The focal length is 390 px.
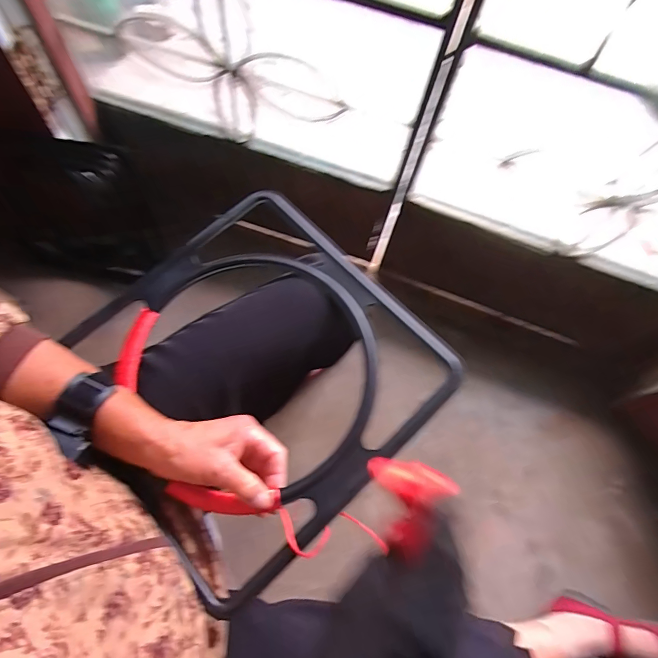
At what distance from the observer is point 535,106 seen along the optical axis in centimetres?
60.3

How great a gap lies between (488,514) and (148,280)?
0.833 meters

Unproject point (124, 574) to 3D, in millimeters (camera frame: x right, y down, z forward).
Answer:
(-147, 176, 281)

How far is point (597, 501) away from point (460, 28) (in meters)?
1.007

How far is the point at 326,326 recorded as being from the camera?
0.432 metres

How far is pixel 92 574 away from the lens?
0.254 m

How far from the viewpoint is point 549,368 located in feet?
3.439

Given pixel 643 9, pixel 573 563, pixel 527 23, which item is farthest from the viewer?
pixel 573 563

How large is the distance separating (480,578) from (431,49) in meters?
0.984

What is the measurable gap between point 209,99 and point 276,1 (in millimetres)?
270

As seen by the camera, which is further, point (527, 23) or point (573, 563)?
point (573, 563)

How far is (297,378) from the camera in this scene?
447mm

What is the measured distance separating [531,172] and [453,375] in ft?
1.661

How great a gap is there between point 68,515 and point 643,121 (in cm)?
82.5

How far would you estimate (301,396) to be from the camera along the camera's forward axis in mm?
902

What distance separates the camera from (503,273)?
1021 millimetres

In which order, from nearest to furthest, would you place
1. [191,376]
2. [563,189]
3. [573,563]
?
1. [191,376]
2. [563,189]
3. [573,563]

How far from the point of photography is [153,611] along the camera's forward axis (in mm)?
294

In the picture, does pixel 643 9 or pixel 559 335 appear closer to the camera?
pixel 643 9

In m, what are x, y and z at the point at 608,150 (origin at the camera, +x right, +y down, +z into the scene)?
(0.447, -0.286, 0.619)

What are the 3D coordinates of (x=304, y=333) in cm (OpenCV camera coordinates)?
(-2.7, 0.4, 43.4)

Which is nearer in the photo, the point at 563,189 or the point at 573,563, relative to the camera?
the point at 563,189

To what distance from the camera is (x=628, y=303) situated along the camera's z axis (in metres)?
0.930
